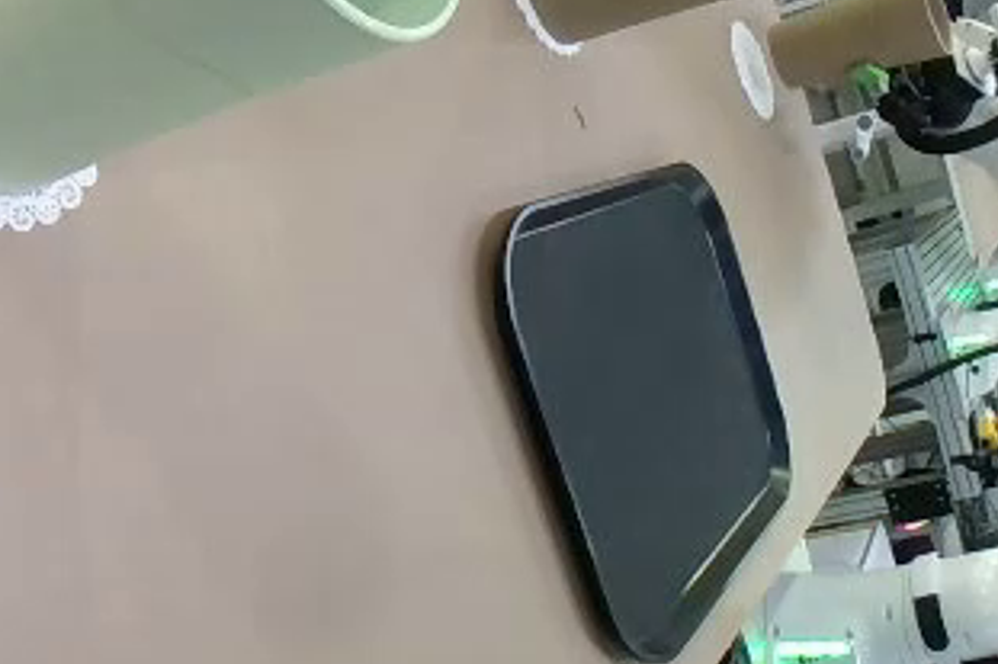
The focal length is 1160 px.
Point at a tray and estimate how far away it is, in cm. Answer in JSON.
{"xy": [649, 402], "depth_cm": 70.9}
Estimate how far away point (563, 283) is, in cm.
64.3
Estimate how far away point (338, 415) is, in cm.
45.6
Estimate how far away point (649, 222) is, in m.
0.761
